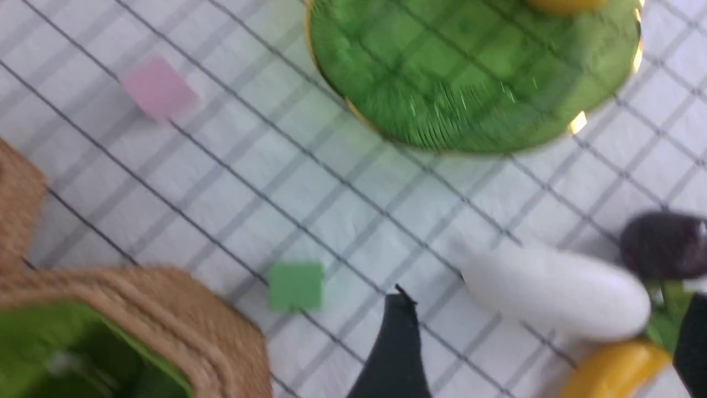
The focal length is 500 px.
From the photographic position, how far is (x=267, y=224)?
1.159 feet

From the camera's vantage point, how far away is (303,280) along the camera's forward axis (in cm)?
32.0

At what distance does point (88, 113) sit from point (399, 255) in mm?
242

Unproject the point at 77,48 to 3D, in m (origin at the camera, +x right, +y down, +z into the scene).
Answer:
(-0.202, -0.112, 0.360)

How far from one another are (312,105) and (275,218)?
0.087m

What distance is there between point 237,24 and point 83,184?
159mm

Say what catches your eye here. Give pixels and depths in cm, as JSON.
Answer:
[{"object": "yellow banana", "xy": [613, 367], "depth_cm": 32.5}, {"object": "dark purple-brown fruit", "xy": [663, 245], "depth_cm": 30.5}, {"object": "white radish", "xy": [552, 293], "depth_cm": 30.3}]

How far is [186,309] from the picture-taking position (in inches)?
10.41

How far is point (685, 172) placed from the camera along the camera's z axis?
0.364m

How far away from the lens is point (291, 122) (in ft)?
1.190

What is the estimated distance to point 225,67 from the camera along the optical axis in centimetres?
36.6

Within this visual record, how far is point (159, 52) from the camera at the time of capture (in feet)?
1.190

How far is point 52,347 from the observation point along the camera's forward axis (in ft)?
0.979

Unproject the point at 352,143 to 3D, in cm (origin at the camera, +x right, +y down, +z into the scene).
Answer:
(-0.4, -4.5, 36.2)

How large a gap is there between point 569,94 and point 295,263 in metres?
0.220
